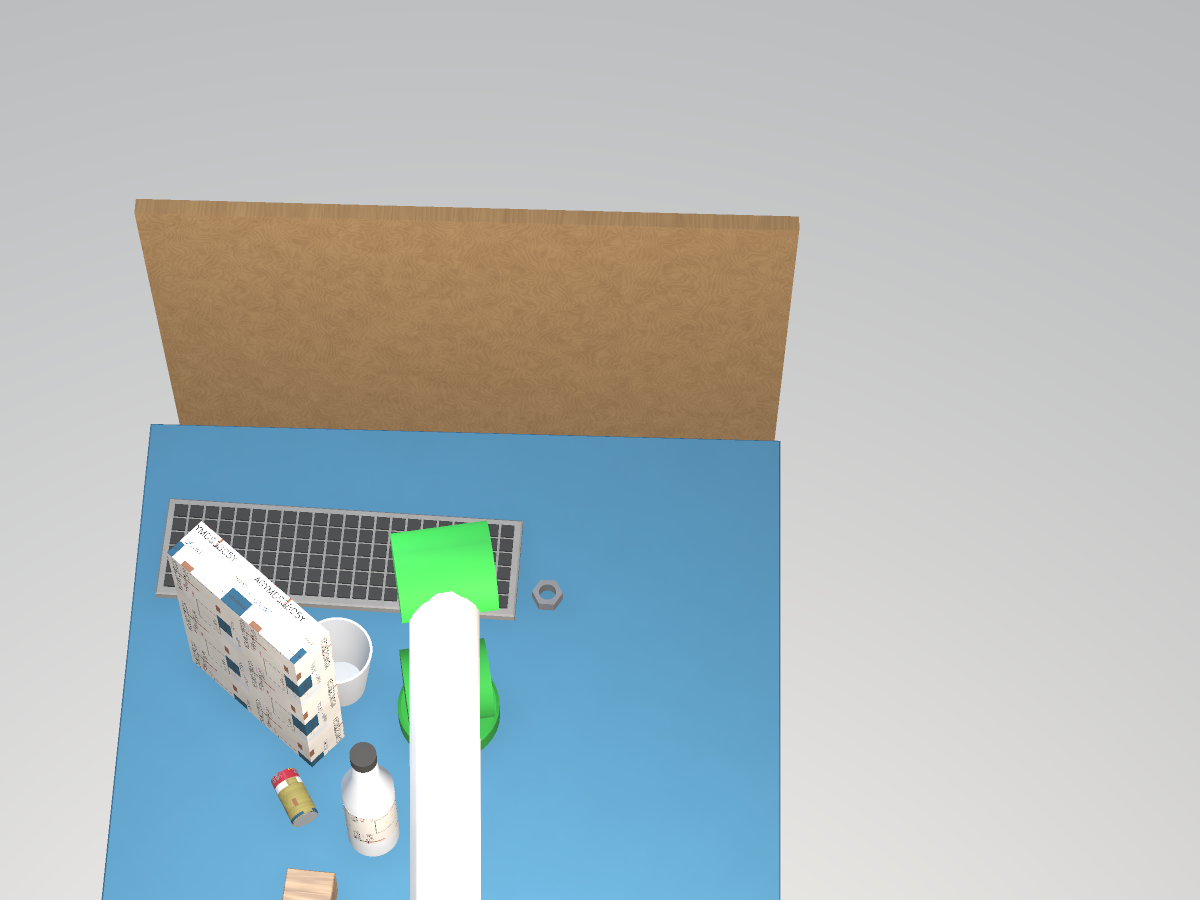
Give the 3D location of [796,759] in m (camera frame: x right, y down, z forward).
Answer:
(0.278, 0.438, 4.653)

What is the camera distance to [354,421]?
173.67 inches

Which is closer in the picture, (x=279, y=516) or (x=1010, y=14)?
(x=279, y=516)

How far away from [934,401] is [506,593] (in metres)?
1.180

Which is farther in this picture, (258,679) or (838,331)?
(838,331)

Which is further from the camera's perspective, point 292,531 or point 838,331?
point 838,331

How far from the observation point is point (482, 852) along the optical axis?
3814mm

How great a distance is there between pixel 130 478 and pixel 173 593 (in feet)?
3.052

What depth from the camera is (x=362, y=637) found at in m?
3.855

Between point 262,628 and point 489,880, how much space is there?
0.424 metres

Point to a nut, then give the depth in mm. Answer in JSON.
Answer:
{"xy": [547, 587], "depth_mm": 3967}

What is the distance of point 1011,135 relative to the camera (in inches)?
203.14

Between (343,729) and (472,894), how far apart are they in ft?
2.137

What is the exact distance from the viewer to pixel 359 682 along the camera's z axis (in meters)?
3.843

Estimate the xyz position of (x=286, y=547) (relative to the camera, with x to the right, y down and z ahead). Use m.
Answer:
(-0.380, 0.118, 3.980)

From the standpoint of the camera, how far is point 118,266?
5030 mm

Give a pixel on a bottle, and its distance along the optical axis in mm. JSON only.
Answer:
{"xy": [369, 803], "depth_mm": 3680}

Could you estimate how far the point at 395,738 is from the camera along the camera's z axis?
3881mm

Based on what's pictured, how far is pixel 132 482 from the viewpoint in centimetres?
485.3
